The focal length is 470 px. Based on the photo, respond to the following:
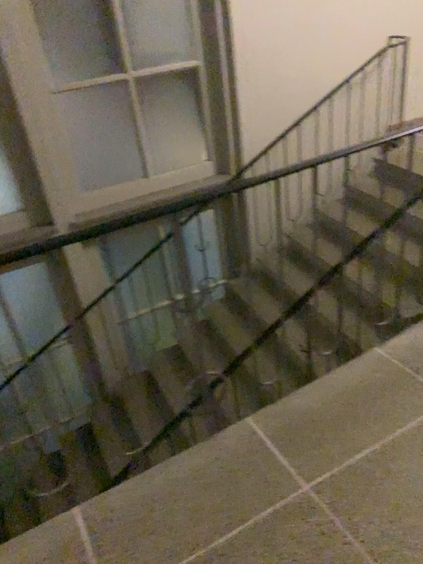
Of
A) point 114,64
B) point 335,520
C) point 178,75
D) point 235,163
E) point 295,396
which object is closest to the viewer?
point 335,520

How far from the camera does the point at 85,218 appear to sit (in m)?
3.94

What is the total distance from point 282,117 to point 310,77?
0.44 metres

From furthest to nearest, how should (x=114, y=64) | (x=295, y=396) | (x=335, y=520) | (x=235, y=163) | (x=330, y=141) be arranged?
(x=330, y=141), (x=235, y=163), (x=114, y=64), (x=295, y=396), (x=335, y=520)

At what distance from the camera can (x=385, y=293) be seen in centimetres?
331

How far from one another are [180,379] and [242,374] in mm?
1426

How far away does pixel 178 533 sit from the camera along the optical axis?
56.5 inches

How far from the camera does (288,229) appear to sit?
4.43 meters

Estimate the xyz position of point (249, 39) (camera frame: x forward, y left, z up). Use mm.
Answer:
(3855, -315, 1935)

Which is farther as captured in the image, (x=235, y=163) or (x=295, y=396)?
(x=235, y=163)

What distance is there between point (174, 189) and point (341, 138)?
5.73 ft

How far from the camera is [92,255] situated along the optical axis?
419 cm

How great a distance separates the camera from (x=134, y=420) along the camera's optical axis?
12.8 feet

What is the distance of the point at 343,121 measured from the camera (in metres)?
4.58

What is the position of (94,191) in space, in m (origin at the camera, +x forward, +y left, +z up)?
(3.98, 0.98, 0.71)

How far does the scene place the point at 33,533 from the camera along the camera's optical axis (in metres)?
1.52

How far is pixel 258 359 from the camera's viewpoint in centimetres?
270

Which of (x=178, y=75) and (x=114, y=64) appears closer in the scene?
(x=114, y=64)

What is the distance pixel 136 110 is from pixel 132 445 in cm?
275

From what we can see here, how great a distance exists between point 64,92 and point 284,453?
10.3 feet

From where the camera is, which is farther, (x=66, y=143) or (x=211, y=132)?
(x=211, y=132)

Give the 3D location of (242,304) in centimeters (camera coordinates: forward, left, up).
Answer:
(415, -28, -25)

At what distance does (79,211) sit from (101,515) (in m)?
2.86
